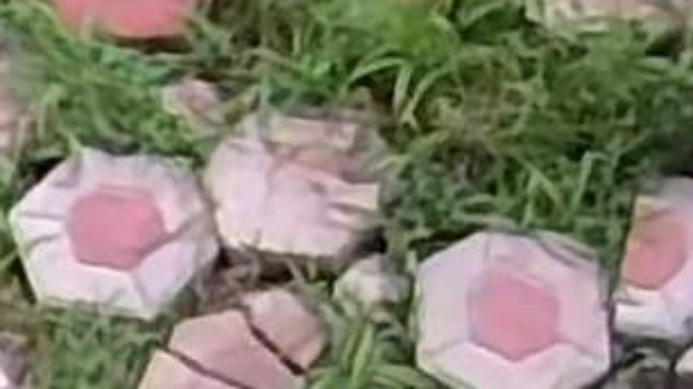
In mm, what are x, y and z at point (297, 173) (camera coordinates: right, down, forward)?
(-52, -23, 1785)

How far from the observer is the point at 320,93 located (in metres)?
1.821

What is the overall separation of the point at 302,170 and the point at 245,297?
155mm

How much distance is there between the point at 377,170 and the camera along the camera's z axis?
1.769m

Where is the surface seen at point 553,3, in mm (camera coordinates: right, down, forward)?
(229, -212, 1822)

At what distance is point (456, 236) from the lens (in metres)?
1.728

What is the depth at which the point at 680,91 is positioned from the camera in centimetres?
177.8

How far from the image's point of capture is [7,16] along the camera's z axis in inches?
72.18

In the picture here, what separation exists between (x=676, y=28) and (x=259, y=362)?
592 mm

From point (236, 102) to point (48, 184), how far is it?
0.224 m

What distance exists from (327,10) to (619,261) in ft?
1.416

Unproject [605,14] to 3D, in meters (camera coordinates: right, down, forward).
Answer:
(0.286, -0.199, 1.818)

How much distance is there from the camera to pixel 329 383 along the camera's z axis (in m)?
1.679

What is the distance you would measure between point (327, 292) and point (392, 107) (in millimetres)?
220

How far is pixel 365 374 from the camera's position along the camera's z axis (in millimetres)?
1683

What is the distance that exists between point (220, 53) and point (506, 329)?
0.464 meters

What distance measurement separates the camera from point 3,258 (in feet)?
5.730

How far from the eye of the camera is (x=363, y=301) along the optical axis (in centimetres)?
171.8
